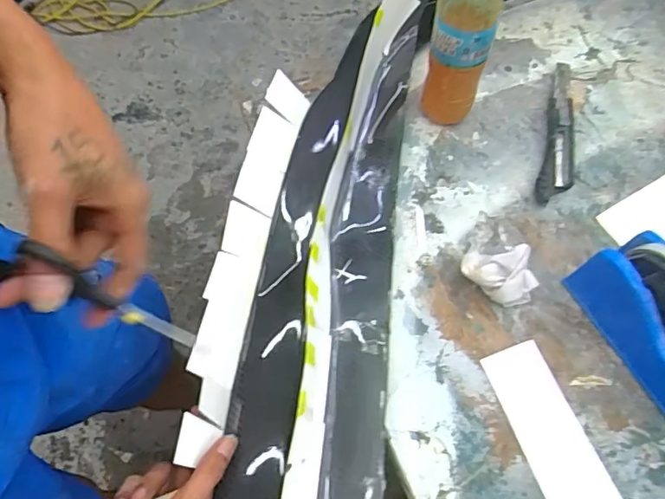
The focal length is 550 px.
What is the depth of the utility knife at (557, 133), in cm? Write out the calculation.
Opposite edges: (565, 63), (544, 204)
Physical size across the view ≈ 16.5 cm
Size in pixels = √((565 − 544)² + (204 − 63)²) = 143 px
Depth = focal length × physical size / size in pixels = 550 × 16.5 / 143 = 63.5 cm
